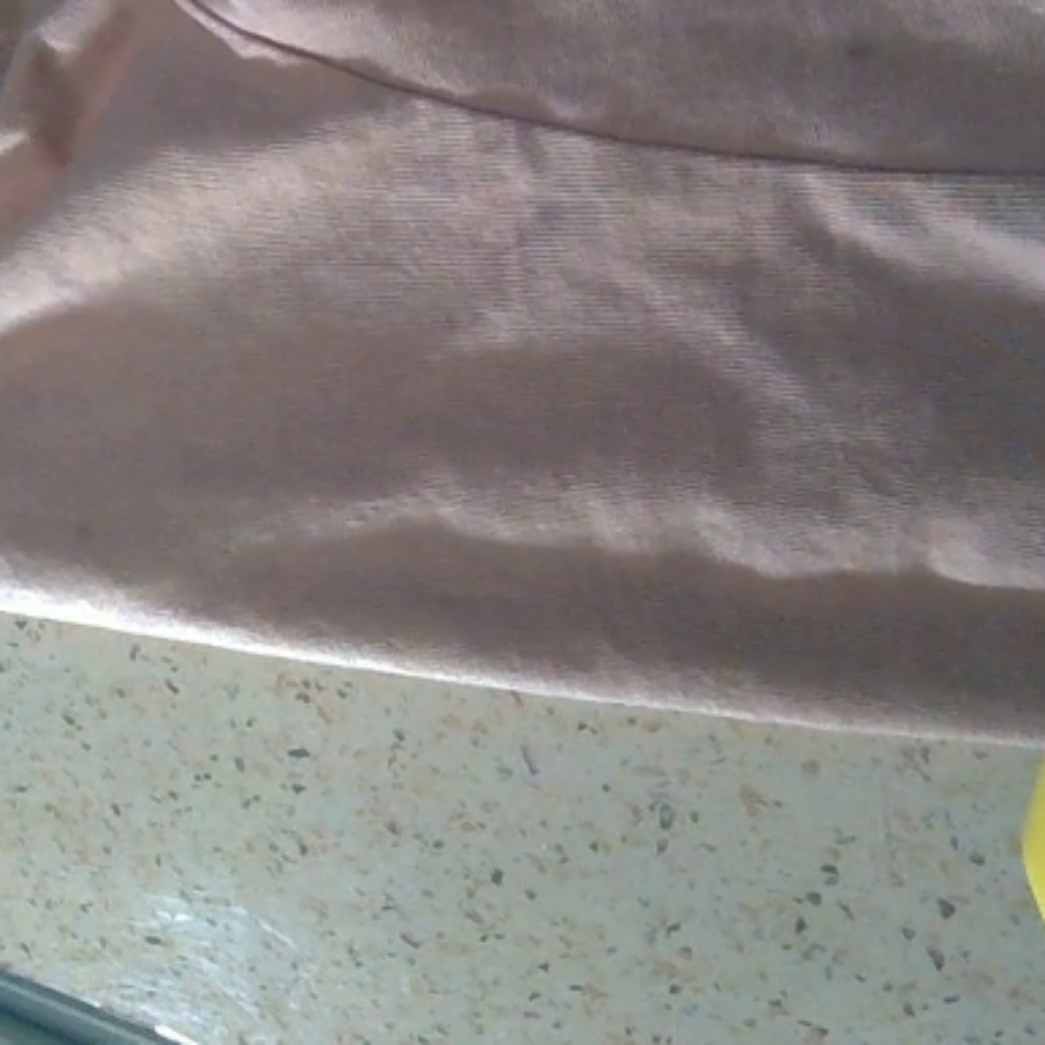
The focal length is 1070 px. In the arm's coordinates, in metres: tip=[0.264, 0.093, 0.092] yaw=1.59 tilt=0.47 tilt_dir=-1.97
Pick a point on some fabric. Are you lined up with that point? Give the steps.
Fabric: at (666, 223)
Where the gripper would land: (722, 494)
Gap right in the picture ≈ -0.009 m
Gap up in the picture ≈ 0.041 m
Picture right, in the arm's axes = (cos(yaw), sin(yaw)) = (cos(1.59), sin(1.59)) = (-0.019, 1.000)
Picture up, in the arm's axes = (-sin(yaw), cos(yaw)) = (-1.000, -0.019)
Move = gap right × picture right + gap up × picture up = -0.009 × (-0.019, 1.000) + 0.041 × (-1.000, -0.019) = (-0.041, -0.010) m
Goal = tip + move = (0.264, 0.093) + (-0.041, -0.010) = (0.223, 0.083) m
Length of the move = √((-0.041)² + (-0.010)²) = 0.042 m
Lined up (within 0.02 m)? 0.042 ≥ 0.02, so no
